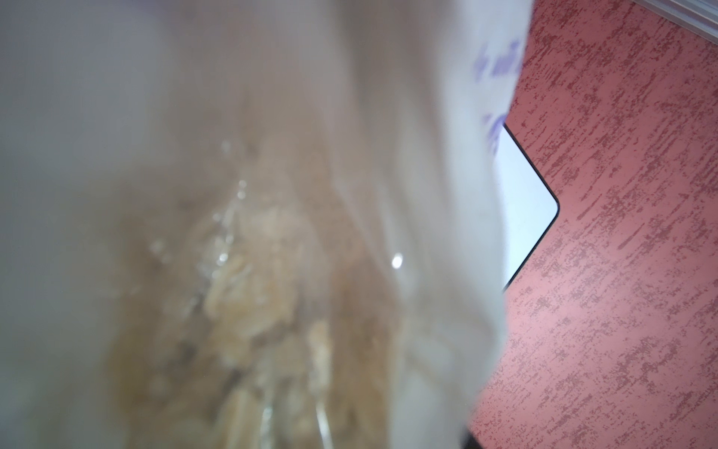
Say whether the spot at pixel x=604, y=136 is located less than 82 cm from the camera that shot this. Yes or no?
yes
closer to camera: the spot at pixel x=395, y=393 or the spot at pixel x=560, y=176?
spot at pixel x=395, y=393
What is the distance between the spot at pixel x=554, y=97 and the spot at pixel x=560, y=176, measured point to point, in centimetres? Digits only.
15.5
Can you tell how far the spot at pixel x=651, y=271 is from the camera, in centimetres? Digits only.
47.5
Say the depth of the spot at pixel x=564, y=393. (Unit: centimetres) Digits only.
51.3
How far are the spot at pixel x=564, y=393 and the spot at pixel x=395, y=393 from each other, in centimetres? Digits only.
56.4
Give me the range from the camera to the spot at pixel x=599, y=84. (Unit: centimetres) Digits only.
50.4
